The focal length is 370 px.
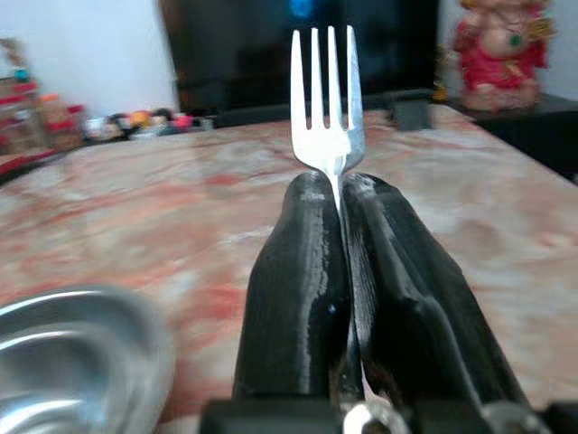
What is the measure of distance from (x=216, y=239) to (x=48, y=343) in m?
0.18

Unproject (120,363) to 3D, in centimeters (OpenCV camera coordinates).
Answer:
(-8.2, 7.5, 17.8)

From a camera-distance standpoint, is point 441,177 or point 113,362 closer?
point 113,362

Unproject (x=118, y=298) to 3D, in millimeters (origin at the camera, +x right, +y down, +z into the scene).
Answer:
(-104, 54, 223)

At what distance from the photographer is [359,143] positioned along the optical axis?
114 millimetres

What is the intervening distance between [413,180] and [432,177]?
0.02 metres

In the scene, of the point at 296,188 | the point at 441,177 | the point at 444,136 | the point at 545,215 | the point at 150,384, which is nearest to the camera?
the point at 296,188

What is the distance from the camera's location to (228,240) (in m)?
0.36

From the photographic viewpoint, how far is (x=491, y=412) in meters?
0.06

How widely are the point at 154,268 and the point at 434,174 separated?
1.103 ft

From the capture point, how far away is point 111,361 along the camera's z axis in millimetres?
182

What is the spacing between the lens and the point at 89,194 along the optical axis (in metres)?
0.55

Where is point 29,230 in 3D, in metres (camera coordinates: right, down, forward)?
(-0.326, 0.024, 0.458)

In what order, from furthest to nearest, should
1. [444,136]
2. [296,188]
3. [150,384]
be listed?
1. [444,136]
2. [150,384]
3. [296,188]

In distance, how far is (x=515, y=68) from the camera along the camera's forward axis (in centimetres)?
128.9

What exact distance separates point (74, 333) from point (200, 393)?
77 millimetres

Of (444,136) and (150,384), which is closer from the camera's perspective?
(150,384)

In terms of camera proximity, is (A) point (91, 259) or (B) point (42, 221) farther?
(B) point (42, 221)

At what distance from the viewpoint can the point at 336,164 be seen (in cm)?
11.0

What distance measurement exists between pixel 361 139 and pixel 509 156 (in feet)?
1.45

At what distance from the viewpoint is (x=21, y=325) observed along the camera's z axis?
8.42 inches

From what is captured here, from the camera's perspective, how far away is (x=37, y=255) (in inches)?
15.37

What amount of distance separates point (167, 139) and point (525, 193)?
2.323 feet
